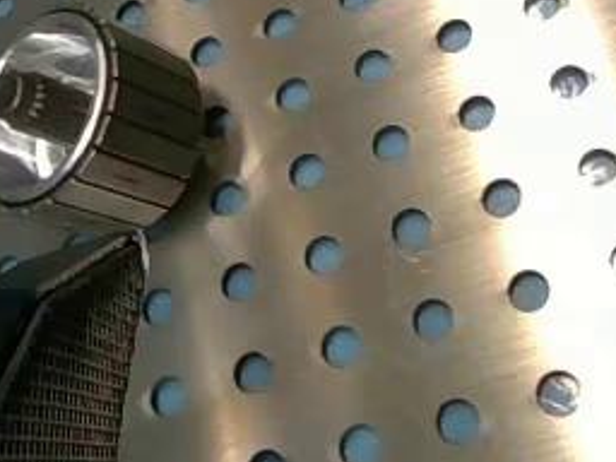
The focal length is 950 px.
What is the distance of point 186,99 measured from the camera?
165 mm

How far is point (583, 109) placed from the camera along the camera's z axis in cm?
14.7

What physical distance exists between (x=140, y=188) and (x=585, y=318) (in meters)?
0.075

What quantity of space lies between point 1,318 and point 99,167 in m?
0.076

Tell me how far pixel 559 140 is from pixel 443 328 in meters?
0.035

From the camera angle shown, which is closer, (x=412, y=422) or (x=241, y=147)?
(x=412, y=422)

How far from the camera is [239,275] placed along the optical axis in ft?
0.536

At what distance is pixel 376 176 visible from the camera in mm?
158

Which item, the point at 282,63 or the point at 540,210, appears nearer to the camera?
the point at 540,210

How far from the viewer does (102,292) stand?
94 millimetres

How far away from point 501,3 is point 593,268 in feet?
0.163

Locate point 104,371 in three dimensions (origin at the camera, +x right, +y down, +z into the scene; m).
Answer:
(-0.019, 0.013, 0.093)

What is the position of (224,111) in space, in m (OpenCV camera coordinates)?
(-0.015, -0.022, 0.175)

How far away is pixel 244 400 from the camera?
0.504ft

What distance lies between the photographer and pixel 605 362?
0.440 feet

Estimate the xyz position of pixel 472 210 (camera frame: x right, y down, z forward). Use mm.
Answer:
(26, -3, 150)

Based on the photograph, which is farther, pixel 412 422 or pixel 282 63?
pixel 282 63

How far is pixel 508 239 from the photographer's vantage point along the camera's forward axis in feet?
0.478

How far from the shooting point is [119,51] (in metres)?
0.153

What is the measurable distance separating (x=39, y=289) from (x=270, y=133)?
0.090m
